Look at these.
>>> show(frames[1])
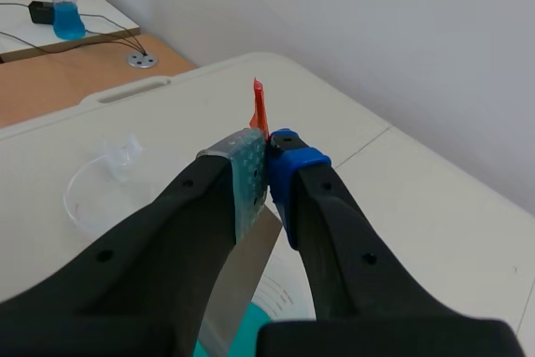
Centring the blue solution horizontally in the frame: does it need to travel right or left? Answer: right
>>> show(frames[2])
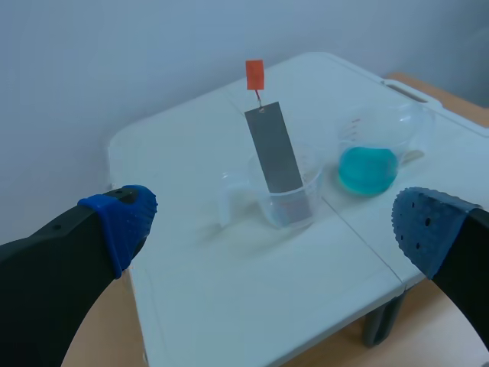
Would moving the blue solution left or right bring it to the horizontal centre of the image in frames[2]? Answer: left
